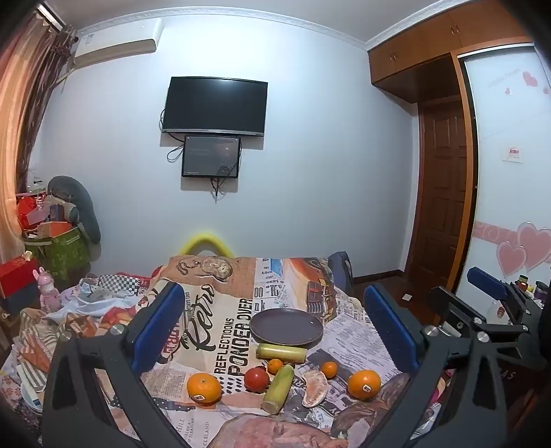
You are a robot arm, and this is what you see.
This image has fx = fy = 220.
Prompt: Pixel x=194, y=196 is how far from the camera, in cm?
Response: 147.6 centimeters

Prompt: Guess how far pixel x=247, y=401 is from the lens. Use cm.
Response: 28.9 centimeters

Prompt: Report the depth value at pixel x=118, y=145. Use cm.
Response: 121.8 centimeters

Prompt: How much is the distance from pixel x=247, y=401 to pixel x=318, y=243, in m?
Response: 1.609 meters

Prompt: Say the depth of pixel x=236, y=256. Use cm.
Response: 164.9 centimeters

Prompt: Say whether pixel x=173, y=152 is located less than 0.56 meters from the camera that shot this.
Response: nope

